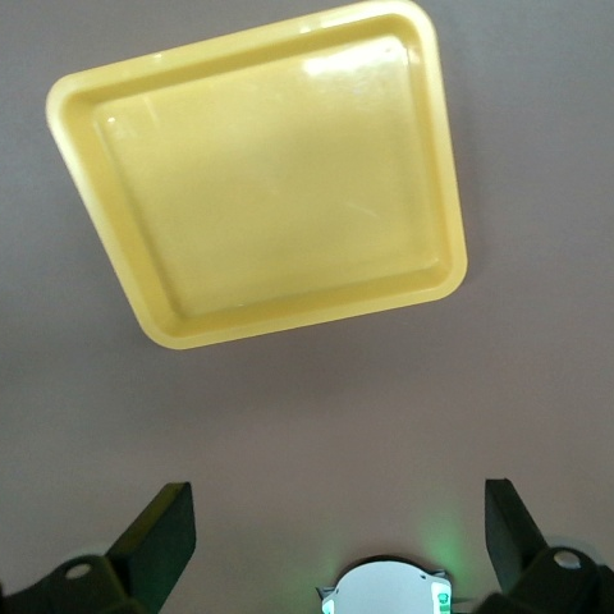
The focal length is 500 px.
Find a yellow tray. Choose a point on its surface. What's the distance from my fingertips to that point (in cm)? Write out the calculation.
Where the fingertips would meet: at (340, 489), depth ≈ 16.4 cm
Yellow tray: at (261, 168), depth ≈ 46.2 cm
Forward = object depth − fingertip depth = 46.2 − 16.4 = 29.8 cm
Right of the fingertips ≈ -9.3 cm
Down from the fingertips ≈ -19.1 cm
Straight-line distance = √(forward² + right² + down²) = √(29.8² + (-9.3)² + (-19.1)²) = 36.6 cm
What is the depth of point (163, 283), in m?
0.51
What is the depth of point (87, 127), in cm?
43.9
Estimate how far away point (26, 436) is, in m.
0.59
